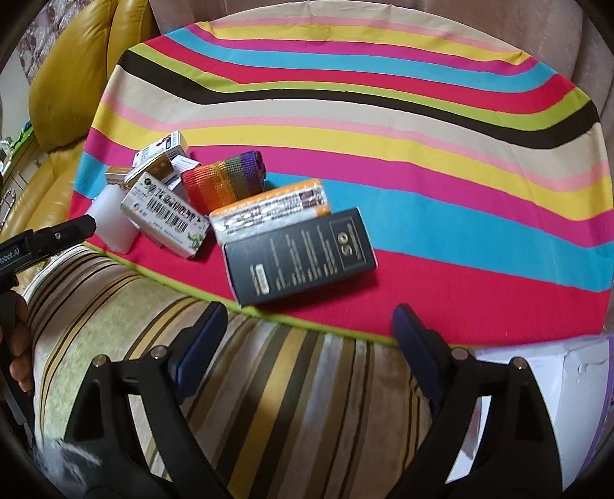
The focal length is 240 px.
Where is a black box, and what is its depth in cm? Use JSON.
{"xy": [299, 255], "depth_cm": 12.9}
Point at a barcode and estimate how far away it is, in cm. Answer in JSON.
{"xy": [165, 216], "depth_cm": 15.2}
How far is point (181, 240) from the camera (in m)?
0.159
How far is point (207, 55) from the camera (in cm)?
37.1
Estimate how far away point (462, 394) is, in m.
0.049
